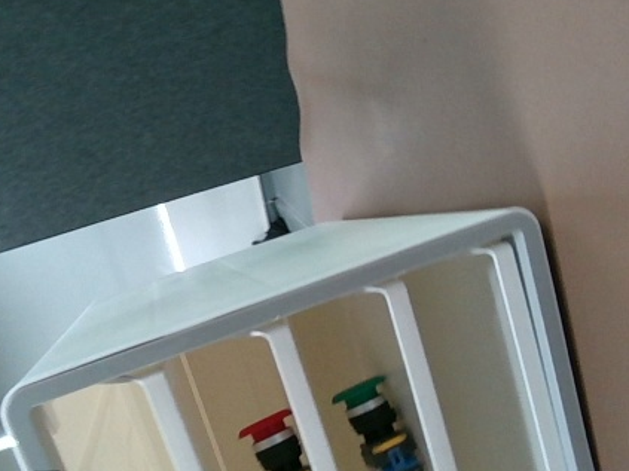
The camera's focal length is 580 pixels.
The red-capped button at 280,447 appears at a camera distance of 35 cm.
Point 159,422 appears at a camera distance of 27 cm.
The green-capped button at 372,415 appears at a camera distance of 37 cm.
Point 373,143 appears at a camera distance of 52 cm.
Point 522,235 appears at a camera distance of 32 cm.
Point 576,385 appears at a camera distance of 34 cm.
